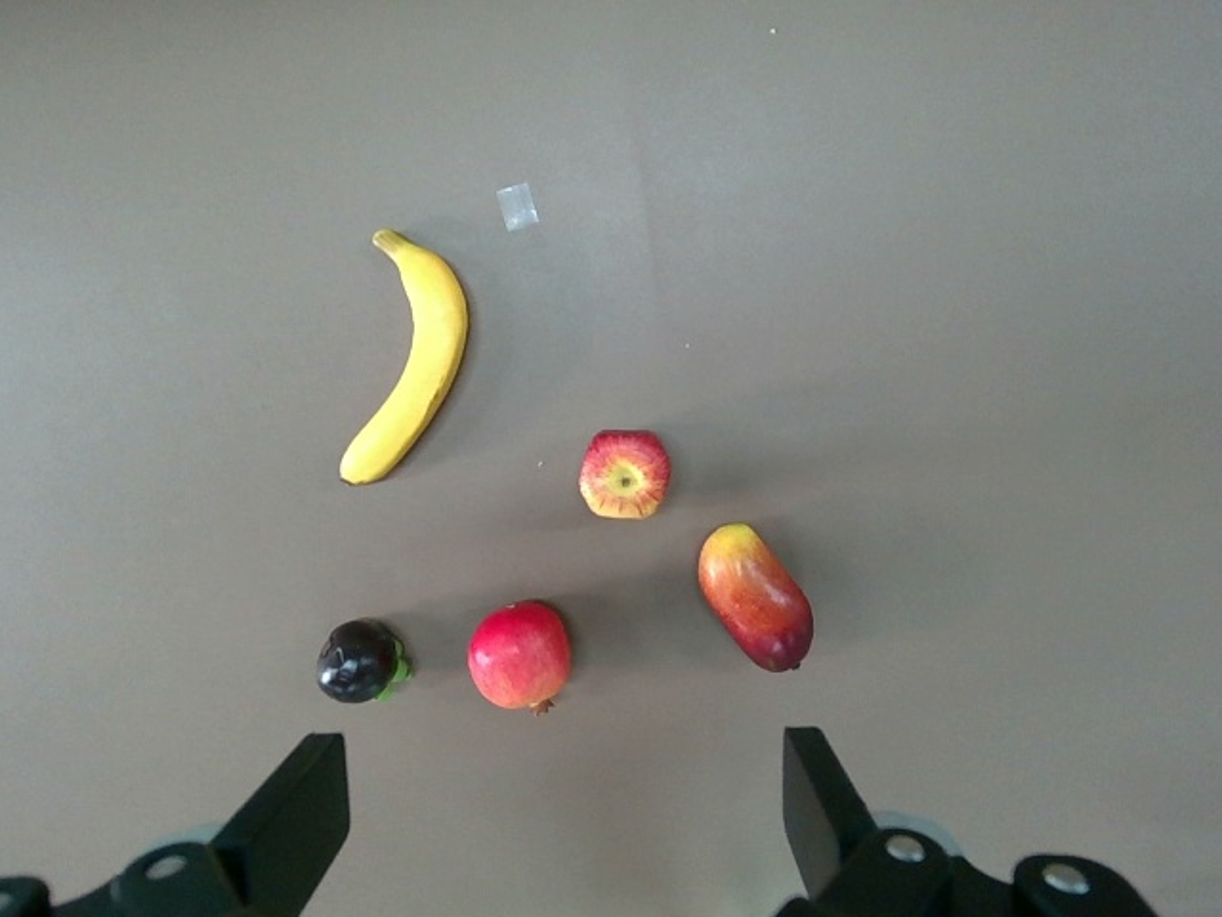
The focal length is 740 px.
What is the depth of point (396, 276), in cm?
55.3
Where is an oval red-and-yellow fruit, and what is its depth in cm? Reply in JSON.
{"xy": [749, 587], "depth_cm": 54.1}
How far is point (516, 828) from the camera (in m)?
0.64
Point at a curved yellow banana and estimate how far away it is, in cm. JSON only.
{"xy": [392, 430], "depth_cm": 53.9}
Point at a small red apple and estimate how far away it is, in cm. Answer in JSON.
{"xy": [625, 469], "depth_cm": 51.6}
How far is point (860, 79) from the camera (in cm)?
51.7
